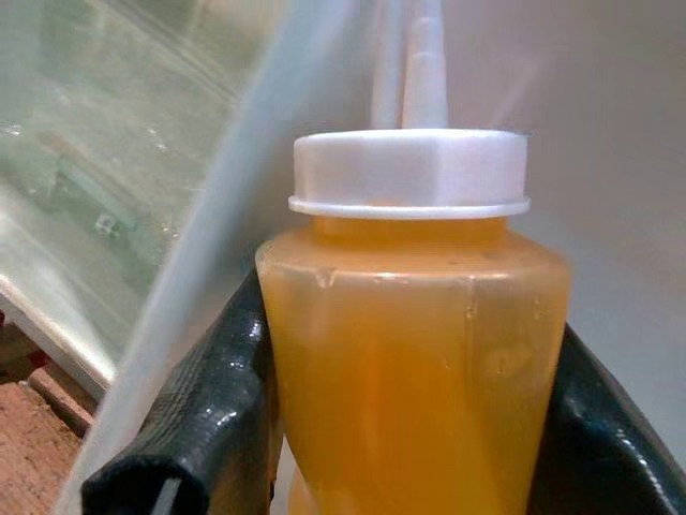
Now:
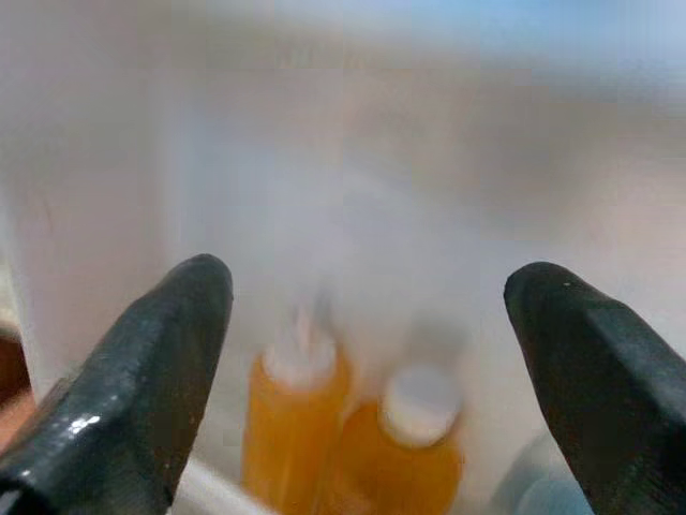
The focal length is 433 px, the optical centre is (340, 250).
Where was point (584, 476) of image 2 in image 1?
on the gripper
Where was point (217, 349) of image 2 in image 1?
on the gripper
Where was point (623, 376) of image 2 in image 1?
on the gripper
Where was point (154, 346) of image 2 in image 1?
on the gripper
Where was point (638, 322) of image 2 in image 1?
on the gripper
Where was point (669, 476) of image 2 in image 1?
on the gripper
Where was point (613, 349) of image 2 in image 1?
on the gripper
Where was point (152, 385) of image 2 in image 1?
on the gripper
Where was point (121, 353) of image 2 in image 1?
on the gripper
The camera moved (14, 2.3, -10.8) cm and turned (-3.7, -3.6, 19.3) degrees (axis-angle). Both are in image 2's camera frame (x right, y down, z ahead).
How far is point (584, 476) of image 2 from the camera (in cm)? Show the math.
Match in image 1: it moves with the camera, so can't triangulate
Depth ≈ 7.1 cm
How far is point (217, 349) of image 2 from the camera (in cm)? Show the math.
Match in image 1: it moves with the camera, so can't triangulate
Depth ≈ 8.7 cm
